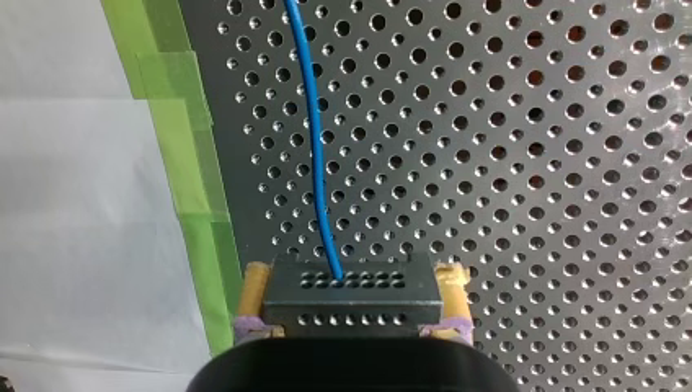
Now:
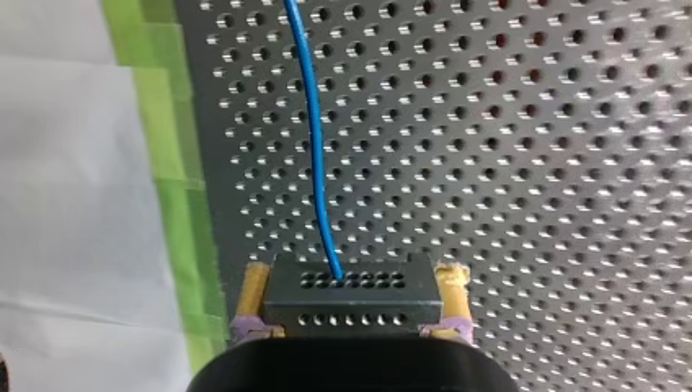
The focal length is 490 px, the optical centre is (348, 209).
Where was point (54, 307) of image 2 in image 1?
[81, 356]
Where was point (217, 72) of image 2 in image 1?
[239, 97]
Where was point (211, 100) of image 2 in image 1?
[234, 127]
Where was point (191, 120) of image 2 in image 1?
[213, 149]
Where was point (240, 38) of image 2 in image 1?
[259, 60]
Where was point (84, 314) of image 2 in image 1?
[111, 361]
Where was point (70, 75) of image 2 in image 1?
[86, 114]
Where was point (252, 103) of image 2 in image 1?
[277, 127]
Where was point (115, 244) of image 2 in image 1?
[140, 285]
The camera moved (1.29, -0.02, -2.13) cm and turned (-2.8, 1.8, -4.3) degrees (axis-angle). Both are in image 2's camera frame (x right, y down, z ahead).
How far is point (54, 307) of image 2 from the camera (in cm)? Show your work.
Match in image 1: (81, 356)
Lens distortion: small
Without the rotation = (81, 356) rotated by (2.8, -1.8, 4.3) degrees = (55, 312)
Shift in y = 312 - 307 = 5 px, too small to triangulate
Depth by eye: about 48.3 cm
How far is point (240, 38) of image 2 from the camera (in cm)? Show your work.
Match in image 1: (259, 60)
Lens distortion: small
Without the rotation = (259, 60) rotated by (2.8, -1.8, 4.3) degrees = (254, 25)
Shift in x = 254 - 240 = 14 px
Pixels from centre = 254 - 348 = -94 px
Depth = (focal length * move right - pixels from centre * move ahead) / shift = (490 * 1.29 - (-94) * (-2.13)) / 14 = (632.1 - 200.22) / 14 = 431.88 / 14 = 30.8 cm
